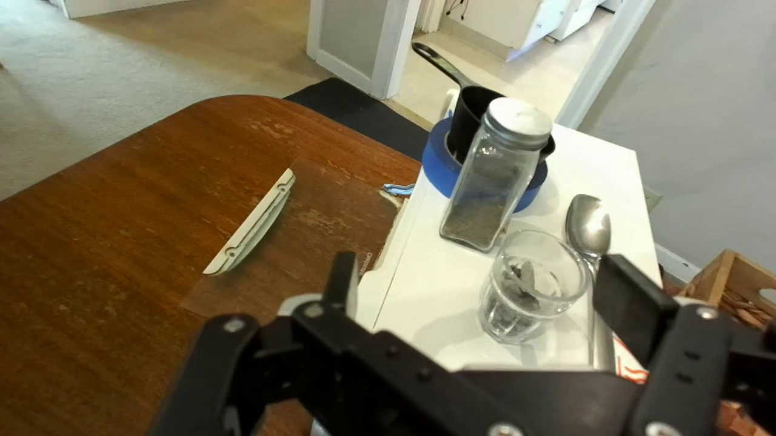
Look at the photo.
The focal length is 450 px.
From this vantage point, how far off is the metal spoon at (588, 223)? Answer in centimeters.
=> 35.8
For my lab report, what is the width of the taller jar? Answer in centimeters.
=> 4.3
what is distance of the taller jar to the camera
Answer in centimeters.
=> 26.6
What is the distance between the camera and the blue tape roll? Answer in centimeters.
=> 36.7
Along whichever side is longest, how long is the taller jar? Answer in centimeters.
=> 11.0
